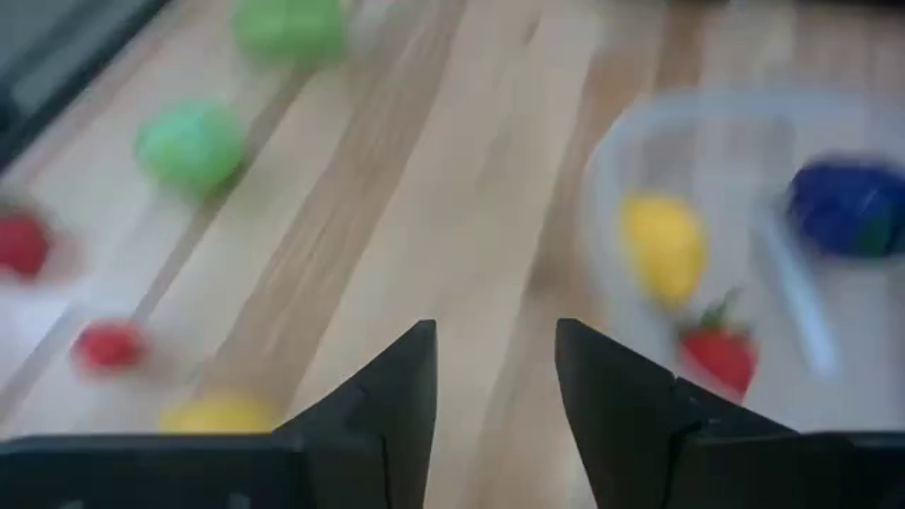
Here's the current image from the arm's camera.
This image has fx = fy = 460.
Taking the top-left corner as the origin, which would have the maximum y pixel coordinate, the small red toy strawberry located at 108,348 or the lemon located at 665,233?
the small red toy strawberry

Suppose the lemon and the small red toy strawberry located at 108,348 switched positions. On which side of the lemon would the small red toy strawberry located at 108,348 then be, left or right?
right

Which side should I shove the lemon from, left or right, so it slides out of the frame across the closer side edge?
left

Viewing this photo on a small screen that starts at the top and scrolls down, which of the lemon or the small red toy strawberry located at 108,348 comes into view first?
the lemon

